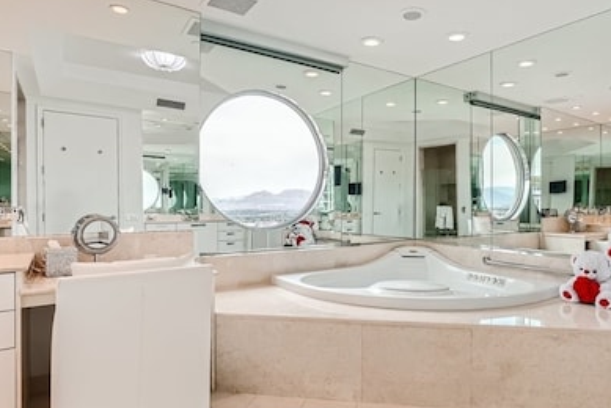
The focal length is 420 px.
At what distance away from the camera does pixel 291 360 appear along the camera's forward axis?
2.48m

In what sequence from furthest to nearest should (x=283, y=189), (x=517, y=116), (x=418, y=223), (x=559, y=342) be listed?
(x=283, y=189), (x=418, y=223), (x=517, y=116), (x=559, y=342)

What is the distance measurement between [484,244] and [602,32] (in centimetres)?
186

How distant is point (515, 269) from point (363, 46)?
7.30ft

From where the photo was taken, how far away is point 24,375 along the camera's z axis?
2.35 meters

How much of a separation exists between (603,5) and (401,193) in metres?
2.46

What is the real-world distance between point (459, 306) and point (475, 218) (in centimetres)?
163

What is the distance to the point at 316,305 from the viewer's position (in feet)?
8.95

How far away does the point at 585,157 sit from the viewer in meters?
2.74

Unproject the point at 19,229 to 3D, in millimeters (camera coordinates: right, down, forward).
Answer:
(-1620, 150, 2677)

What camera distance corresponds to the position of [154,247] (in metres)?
3.02

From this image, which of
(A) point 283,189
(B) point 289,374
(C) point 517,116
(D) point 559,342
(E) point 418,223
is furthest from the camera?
(A) point 283,189

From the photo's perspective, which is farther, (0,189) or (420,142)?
(420,142)

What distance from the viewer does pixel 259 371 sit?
254 centimetres

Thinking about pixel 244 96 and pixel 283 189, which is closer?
pixel 244 96

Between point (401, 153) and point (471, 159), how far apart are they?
82 cm

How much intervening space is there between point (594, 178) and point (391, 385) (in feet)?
6.43

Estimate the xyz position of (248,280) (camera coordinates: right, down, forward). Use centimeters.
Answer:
(-42, 60, 338)

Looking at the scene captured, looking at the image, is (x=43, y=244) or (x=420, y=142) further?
(x=420, y=142)

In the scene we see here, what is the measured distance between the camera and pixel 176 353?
1946 millimetres

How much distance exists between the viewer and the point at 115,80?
9.76 ft

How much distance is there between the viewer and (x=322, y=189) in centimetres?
415

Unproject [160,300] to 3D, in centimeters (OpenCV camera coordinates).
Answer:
(-61, 42, 192)
